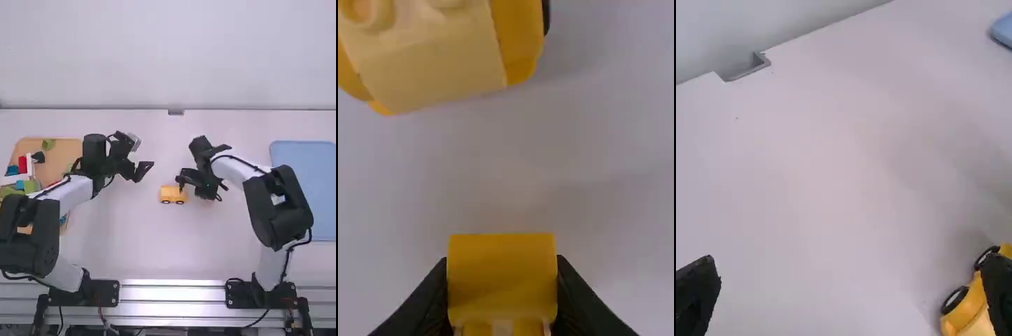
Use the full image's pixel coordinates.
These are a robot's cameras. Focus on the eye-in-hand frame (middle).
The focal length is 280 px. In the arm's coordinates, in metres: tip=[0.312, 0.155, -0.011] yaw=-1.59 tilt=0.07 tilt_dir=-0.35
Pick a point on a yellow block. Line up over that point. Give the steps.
Yellow block: pixel (502, 276)
Spot straight below the gripper: (505, 272)
Error right in the image ~ -0.001 m
Error up in the image ~ 0.010 m
Image right, in the arm's axes = (cos(yaw), sin(yaw)) = (cos(-1.59), sin(-1.59)) = (-0.019, -1.000)
Image up, in the arm's axes = (-sin(yaw), cos(yaw)) = (1.000, -0.019)
Move = error right * image right + error up * image up = -0.001 * (-0.019, -1.000) + 0.010 * (1.000, -0.019) = (0.010, 0.001) m
Target = tip + move = (0.312, 0.155) + (0.010, 0.001) = (0.322, 0.156) m
Distance to move = sqrt(0.010**2 + 0.001**2) = 0.010 m
Lined up before moving (within 0.02 m)? 0.010 < 0.02, so yes
